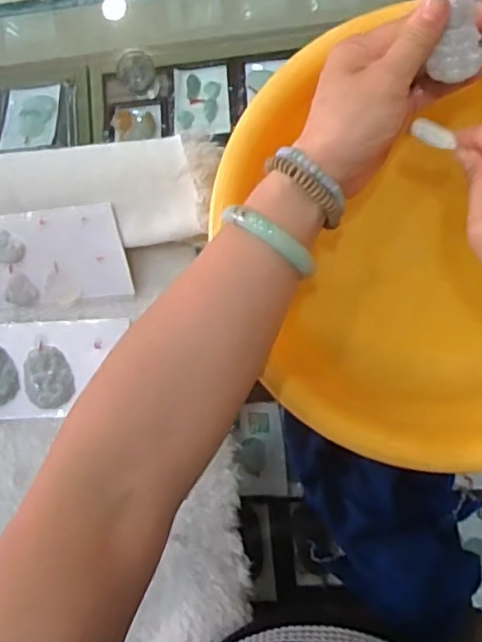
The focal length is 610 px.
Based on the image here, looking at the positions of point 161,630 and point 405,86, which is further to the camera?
point 161,630

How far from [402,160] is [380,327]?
12.6cm

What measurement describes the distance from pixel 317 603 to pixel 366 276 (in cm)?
28.0

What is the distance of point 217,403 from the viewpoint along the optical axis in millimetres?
346

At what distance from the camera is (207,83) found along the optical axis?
1.963 feet

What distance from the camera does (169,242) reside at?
456 millimetres

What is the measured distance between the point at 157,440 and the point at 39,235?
0.704 feet

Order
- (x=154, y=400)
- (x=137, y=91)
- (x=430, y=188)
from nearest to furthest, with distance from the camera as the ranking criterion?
(x=154, y=400), (x=430, y=188), (x=137, y=91)

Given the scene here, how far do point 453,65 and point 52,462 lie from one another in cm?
31.6

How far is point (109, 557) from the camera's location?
0.993ft

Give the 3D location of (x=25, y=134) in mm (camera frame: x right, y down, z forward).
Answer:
(-211, -182, 578)

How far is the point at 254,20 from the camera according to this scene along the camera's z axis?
606 mm

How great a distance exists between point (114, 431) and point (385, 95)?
236mm

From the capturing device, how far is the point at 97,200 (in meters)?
0.442

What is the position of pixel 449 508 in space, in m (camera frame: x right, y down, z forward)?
(0.150, 0.135, 0.463)

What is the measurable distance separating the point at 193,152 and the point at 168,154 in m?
0.018

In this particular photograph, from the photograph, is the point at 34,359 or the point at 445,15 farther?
the point at 34,359

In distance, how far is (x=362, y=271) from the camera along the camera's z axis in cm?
47.6

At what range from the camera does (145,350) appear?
0.327m

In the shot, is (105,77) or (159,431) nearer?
(159,431)

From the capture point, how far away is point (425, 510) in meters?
0.449

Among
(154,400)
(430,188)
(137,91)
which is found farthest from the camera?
(137,91)

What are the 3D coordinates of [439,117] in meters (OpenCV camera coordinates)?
(0.147, -0.151, 0.453)
